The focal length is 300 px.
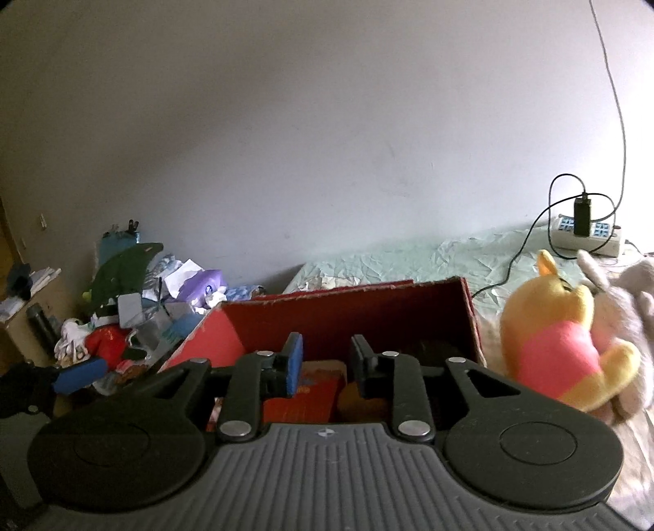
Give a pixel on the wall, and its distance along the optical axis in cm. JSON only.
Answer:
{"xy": [327, 123], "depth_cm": 60.0}

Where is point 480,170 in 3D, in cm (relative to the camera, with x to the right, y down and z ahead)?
(32.2, -20.0, 56.0)

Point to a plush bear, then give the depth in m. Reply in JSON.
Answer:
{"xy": [560, 339], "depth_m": 0.176}

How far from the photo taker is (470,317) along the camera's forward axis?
216 mm

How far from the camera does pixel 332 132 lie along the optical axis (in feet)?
1.988

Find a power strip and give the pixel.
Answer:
(588,235)

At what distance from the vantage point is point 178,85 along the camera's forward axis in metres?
0.635

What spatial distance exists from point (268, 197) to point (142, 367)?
486mm

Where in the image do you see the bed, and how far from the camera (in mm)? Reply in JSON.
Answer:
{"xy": [408, 253], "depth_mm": 648}

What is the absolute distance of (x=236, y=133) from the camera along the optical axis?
661 millimetres

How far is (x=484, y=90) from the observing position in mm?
478

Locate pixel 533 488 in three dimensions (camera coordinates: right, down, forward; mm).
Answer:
(35, 38, 32)

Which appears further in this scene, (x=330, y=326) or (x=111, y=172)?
(x=111, y=172)

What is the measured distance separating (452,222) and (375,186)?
187 mm

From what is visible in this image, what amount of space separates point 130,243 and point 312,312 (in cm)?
83.1

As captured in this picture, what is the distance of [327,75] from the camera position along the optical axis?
0.551m

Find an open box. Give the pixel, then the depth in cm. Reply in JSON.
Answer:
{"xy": [347, 311], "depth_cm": 32.2}

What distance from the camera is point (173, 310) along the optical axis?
643mm

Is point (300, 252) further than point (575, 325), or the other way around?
point (300, 252)

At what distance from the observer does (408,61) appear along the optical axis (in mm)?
494

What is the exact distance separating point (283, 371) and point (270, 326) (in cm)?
27.9

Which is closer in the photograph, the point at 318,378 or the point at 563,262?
the point at 318,378
